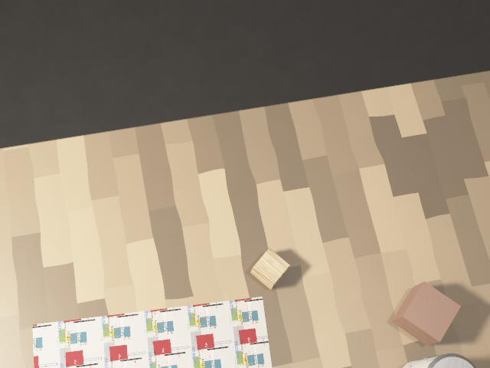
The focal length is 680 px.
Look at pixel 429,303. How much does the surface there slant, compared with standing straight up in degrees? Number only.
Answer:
90
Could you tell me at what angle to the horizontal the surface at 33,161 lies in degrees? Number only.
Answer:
0
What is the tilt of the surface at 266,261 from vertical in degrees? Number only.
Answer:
90
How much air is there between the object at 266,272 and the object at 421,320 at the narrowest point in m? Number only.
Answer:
0.152
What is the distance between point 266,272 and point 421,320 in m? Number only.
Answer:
0.201
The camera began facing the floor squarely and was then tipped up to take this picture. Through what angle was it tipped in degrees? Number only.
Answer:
18
